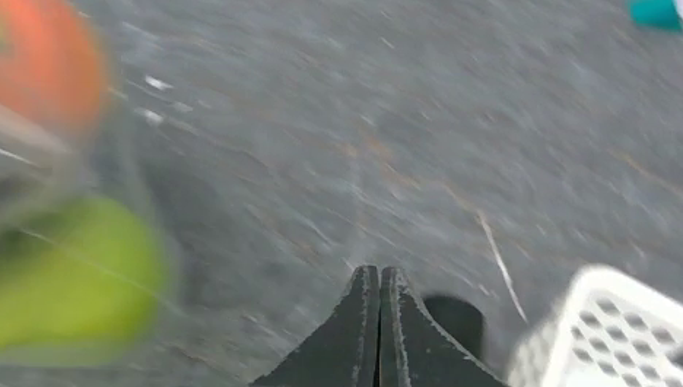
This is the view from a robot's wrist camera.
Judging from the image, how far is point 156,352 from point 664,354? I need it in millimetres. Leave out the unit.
244
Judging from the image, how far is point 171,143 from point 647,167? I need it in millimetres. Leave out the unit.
315
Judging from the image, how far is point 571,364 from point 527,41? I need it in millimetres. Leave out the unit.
246
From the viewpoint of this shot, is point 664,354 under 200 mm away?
No
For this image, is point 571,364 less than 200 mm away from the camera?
No
